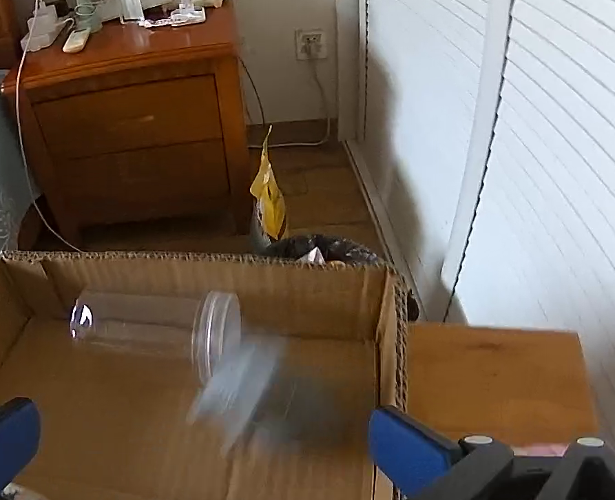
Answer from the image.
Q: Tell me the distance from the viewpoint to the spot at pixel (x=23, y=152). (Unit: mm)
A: 893 millimeters.
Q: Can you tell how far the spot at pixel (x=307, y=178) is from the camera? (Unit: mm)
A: 1382 millimeters.
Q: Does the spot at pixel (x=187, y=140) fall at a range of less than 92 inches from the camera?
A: Yep.
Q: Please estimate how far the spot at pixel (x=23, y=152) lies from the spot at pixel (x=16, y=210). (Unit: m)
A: 0.120 meters.
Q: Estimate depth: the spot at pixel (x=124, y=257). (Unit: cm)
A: 27.8 centimeters.
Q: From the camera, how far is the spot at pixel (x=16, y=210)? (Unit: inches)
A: 36.0 inches.
